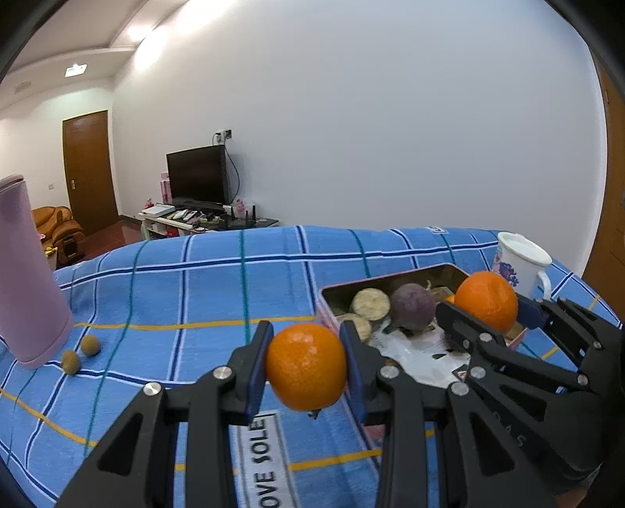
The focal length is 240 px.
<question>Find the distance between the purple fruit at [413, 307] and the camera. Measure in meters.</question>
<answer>It's roughly 0.22 m from the lens.</answer>
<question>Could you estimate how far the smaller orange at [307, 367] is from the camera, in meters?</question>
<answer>It's 0.08 m away.</answer>
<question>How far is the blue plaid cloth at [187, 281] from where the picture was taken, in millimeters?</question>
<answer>I'd estimate 268 mm.</answer>
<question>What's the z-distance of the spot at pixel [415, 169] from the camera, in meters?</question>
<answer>Estimated at 1.03 m.</answer>
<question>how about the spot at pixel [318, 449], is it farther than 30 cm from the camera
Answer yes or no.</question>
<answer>No.</answer>
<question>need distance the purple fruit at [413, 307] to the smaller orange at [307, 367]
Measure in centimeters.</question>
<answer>That's roughly 17 cm.</answer>
